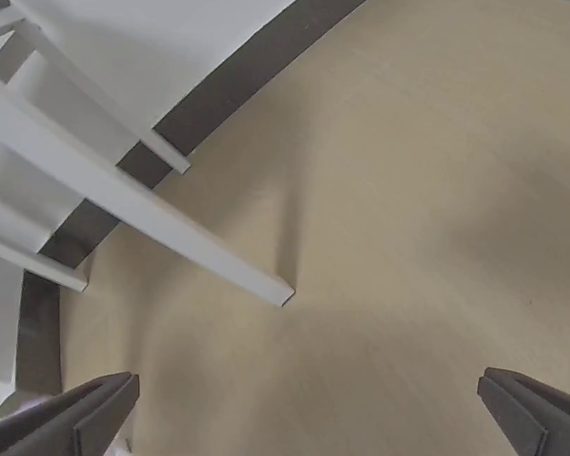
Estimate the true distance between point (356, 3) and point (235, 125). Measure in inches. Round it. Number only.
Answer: 14
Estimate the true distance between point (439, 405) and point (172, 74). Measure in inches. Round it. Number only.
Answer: 25
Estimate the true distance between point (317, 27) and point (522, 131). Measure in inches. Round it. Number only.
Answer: 18
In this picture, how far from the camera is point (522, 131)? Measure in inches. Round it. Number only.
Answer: 14
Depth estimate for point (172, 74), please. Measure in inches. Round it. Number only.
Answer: 24
